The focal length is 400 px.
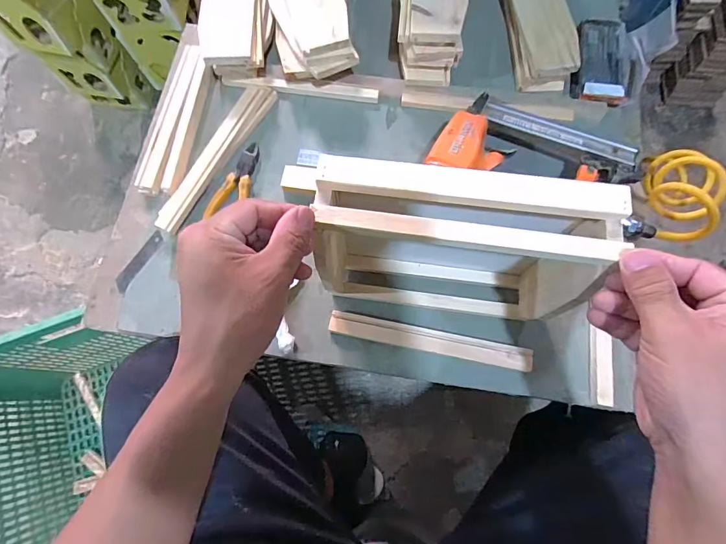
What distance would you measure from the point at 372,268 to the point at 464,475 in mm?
577

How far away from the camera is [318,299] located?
1.586 ft

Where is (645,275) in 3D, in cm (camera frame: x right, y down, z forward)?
(18.2, 0.2, 26.0)

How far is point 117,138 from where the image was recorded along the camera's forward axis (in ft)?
3.673

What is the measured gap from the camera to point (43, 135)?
1.118m

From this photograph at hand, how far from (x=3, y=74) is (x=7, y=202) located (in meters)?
0.411

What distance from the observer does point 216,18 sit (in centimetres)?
52.3

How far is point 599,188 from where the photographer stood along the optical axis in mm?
297

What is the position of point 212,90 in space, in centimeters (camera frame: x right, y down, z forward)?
(-21.1, -25.4, 56.7)

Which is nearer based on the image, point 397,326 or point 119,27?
point 397,326

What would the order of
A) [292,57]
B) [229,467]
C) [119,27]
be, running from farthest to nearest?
[119,27], [292,57], [229,467]

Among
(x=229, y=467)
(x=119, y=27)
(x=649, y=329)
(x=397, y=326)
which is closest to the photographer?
(x=649, y=329)

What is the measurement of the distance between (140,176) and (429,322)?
411mm

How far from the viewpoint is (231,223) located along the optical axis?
261 millimetres

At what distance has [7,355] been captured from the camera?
70.0 centimetres

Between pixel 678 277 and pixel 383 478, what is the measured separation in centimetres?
72.6

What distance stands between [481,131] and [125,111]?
3.545 ft

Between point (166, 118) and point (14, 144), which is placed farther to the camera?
point (14, 144)

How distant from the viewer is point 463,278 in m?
0.486

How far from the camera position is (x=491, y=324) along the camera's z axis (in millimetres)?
470

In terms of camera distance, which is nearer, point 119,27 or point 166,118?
point 166,118

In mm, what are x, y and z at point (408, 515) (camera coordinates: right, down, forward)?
(92, 488, 810)

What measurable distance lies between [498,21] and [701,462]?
1.936ft
